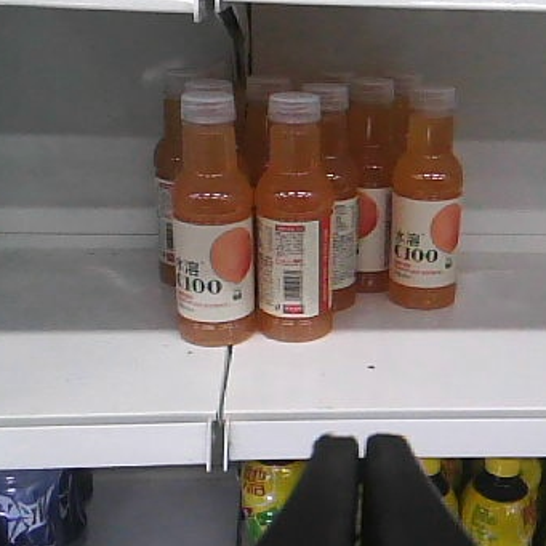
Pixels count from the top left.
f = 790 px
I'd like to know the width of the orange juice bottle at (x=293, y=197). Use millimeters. About 57mm
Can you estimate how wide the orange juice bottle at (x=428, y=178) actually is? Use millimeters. About 56mm
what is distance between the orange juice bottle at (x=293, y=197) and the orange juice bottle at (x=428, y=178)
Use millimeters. About 134mm
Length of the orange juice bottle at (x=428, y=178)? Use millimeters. About 197mm
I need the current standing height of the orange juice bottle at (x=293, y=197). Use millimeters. About 189mm
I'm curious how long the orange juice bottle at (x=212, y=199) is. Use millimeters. About 196mm
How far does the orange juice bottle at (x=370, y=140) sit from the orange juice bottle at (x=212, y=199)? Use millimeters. About 176mm
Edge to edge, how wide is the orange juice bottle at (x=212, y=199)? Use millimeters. About 58mm
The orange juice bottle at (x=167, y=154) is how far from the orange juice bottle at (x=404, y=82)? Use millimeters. About 222mm
